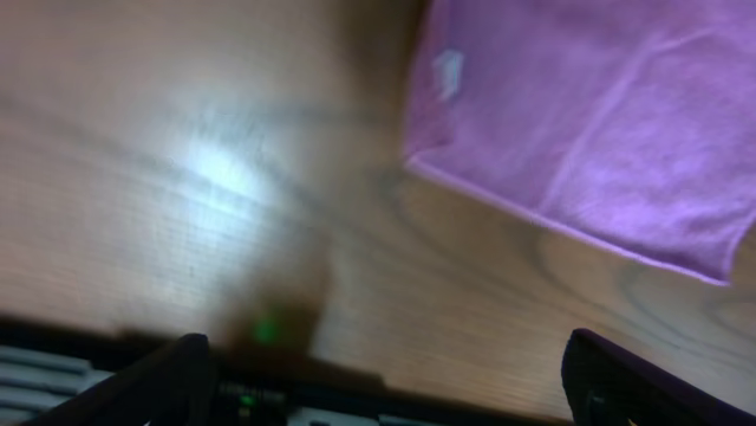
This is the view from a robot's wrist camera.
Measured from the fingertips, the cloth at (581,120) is 21.0cm away.
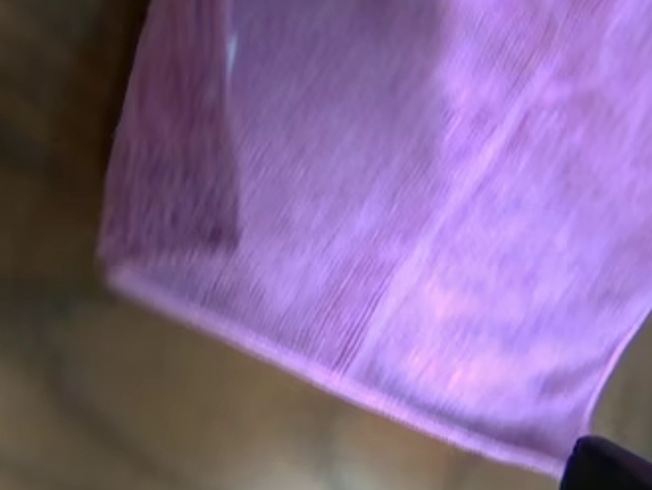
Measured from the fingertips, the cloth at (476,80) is 15.3cm away.
